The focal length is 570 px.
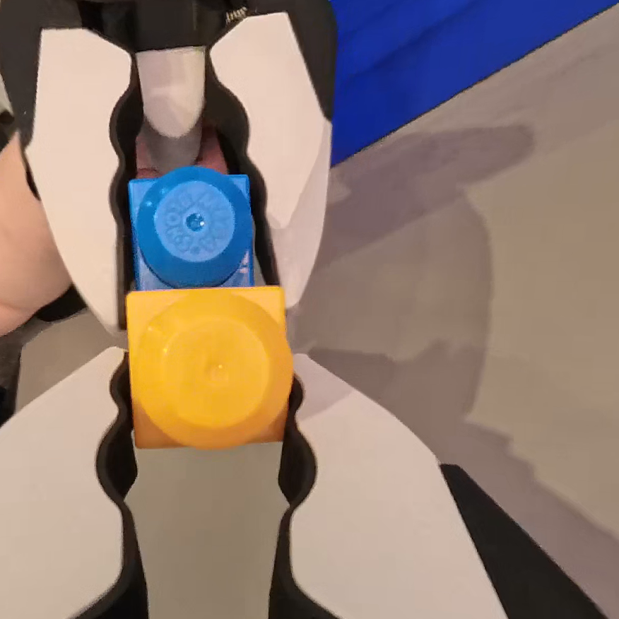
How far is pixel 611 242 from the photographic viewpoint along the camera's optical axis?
0.292 meters

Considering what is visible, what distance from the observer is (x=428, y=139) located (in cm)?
38.2

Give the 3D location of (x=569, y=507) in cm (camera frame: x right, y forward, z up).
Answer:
(9.8, 23.3, -8.0)

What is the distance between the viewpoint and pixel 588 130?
0.335 metres

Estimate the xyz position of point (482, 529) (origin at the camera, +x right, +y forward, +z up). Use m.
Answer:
(0.024, 0.083, -0.032)

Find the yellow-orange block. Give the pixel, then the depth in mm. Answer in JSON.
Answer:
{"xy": [209, 365], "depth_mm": 92}

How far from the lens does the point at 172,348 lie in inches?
3.55

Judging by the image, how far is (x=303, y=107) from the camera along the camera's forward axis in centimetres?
17.2

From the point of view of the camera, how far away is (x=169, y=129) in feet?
0.664

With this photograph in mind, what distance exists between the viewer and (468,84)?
387 mm

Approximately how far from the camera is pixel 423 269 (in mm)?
328

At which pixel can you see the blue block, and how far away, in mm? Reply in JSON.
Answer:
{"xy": [191, 225], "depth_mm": 120}
